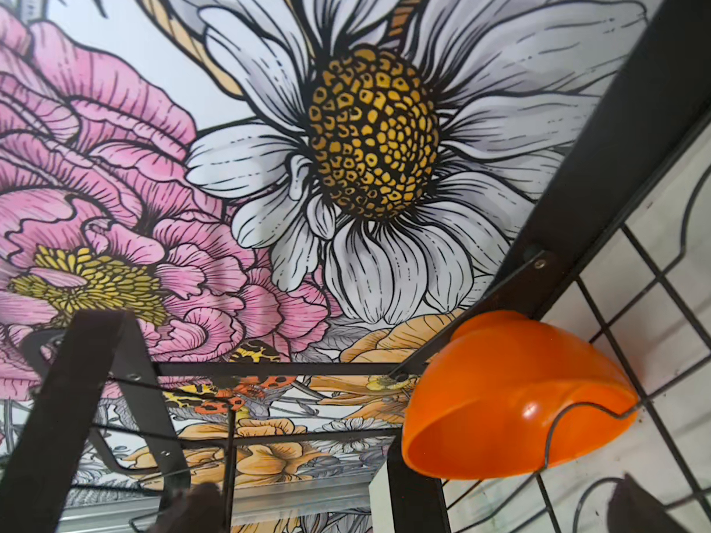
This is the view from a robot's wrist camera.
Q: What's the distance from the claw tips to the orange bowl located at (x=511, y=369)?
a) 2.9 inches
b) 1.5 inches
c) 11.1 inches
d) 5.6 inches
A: a)
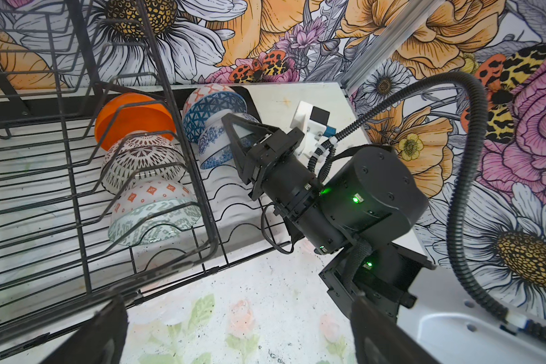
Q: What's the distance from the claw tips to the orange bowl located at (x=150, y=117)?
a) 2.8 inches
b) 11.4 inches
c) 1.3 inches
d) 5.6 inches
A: b)
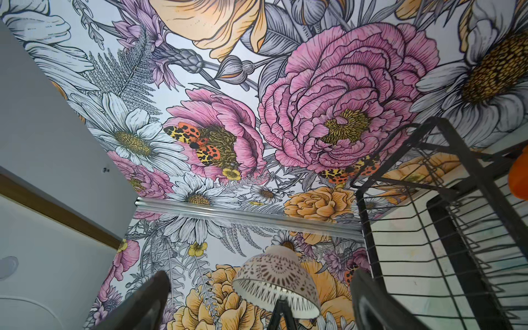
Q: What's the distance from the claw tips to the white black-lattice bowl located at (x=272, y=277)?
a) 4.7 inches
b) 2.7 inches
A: a)
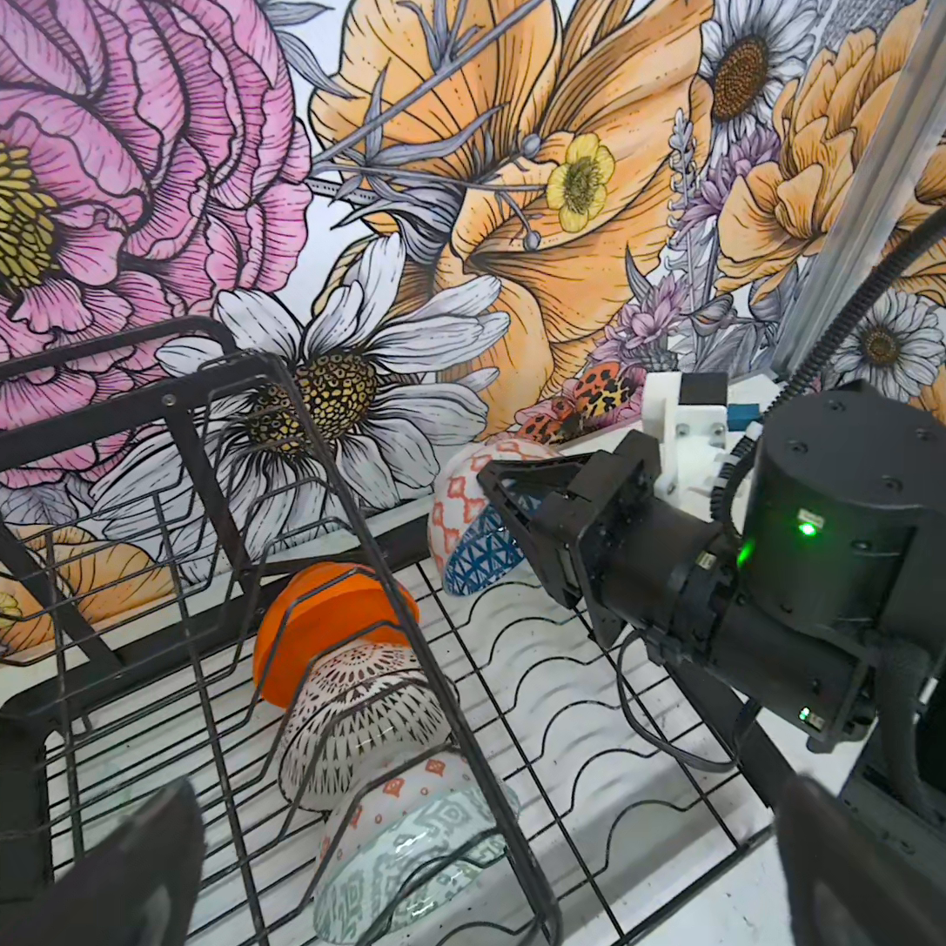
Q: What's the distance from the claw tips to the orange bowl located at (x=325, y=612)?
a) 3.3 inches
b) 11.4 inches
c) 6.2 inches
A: b)
